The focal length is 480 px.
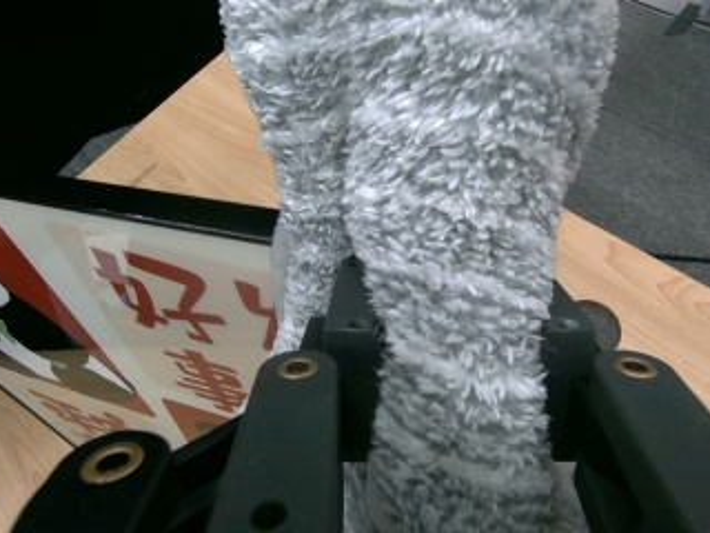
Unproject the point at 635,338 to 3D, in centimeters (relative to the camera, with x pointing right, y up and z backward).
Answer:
(21.7, -5.6, -35.4)

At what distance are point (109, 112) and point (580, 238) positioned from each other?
1362 mm

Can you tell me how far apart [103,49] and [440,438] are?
4.770 ft

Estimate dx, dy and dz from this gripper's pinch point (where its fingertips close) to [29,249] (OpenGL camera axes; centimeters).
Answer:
(-13.5, 1.2, -7.2)

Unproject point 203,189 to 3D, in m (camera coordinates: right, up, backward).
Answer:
(-0.163, 0.083, -0.539)

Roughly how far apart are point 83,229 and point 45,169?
142.4cm

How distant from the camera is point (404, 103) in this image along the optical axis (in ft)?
0.250

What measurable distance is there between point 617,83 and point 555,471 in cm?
144.2

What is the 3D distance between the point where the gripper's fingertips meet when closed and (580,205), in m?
1.135

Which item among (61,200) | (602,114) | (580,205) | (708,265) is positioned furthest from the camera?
(602,114)

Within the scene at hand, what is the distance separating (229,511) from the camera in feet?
0.160

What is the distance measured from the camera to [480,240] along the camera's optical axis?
2.91 inches

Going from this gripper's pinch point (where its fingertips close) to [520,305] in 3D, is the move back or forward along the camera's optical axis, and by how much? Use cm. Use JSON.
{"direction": "back", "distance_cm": 3.7}

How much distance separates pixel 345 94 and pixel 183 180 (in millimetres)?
510

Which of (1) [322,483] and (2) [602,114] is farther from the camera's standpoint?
(2) [602,114]

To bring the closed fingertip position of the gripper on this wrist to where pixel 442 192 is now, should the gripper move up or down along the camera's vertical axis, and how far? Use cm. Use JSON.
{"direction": "up", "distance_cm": 1.8}

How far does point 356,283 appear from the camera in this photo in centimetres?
8.8

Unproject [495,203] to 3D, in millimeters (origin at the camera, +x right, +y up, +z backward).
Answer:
(22, 10, -73)

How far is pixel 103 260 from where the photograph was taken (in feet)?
0.564

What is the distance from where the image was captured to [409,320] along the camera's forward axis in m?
0.077

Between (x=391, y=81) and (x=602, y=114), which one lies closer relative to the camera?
(x=391, y=81)

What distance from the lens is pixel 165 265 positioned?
16.0cm

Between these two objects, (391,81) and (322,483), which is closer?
(322,483)

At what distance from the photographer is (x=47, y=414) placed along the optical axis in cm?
33.0

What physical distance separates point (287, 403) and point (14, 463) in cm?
50.6

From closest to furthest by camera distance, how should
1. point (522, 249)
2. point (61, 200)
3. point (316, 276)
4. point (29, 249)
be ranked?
point (522, 249) < point (316, 276) < point (61, 200) < point (29, 249)

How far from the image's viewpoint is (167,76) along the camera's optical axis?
1.391 m
